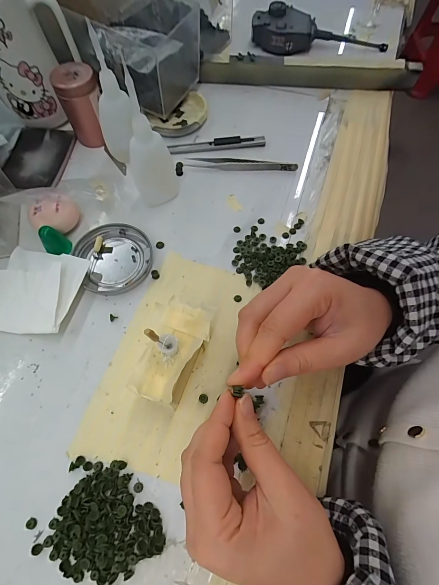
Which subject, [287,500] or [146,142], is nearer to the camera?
[287,500]

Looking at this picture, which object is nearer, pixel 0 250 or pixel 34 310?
pixel 34 310

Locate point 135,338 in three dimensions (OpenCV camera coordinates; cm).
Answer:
(-7.7, 4.5, 26.2)

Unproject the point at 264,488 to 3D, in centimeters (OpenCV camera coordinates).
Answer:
(2.5, 10.9, 14.5)

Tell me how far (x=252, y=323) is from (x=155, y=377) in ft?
0.29

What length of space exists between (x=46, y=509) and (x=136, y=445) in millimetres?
77

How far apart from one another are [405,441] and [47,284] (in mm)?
328

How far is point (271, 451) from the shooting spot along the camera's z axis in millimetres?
155

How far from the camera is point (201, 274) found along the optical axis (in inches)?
11.51

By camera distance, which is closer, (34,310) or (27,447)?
(27,447)

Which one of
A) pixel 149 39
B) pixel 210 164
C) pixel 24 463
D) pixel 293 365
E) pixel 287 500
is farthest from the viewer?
pixel 149 39

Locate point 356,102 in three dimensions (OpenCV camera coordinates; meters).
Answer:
(0.178, -0.240, 0.418)

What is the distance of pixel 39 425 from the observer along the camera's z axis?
0.744 ft

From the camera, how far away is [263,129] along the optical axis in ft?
1.48

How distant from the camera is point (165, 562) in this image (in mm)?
178

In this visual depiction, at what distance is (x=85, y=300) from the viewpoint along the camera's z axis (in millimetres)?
277

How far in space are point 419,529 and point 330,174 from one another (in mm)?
332

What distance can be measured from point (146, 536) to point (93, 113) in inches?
16.39

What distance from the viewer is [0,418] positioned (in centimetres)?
23.0

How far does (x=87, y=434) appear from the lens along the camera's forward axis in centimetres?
22.2

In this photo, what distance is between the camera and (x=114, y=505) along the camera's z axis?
0.627 ft

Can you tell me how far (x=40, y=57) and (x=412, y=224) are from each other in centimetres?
186.5

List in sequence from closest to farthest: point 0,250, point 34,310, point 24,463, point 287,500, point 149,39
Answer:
1. point 287,500
2. point 24,463
3. point 34,310
4. point 0,250
5. point 149,39
